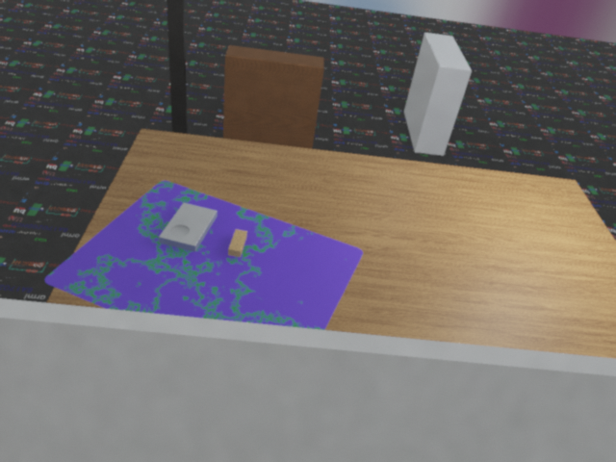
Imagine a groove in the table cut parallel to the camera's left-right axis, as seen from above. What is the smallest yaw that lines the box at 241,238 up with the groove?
83 deg
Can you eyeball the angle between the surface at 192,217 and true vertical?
90 deg
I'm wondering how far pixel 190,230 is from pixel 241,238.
105mm
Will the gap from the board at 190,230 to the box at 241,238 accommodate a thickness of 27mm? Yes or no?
Yes
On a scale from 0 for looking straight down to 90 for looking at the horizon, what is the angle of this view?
51 deg
